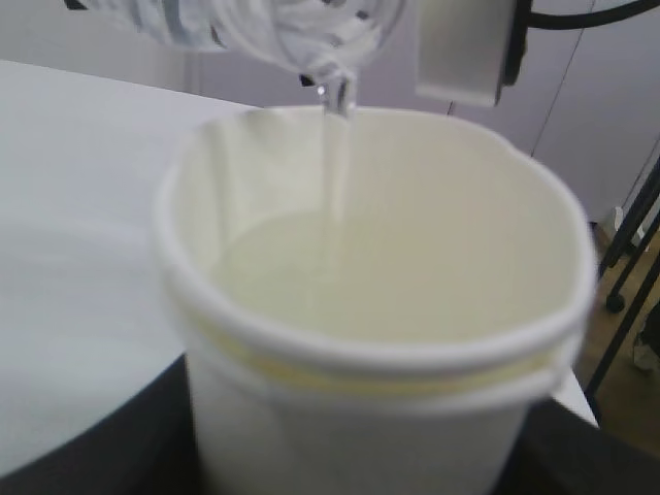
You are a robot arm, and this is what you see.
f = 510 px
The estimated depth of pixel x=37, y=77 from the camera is 46.7cm.
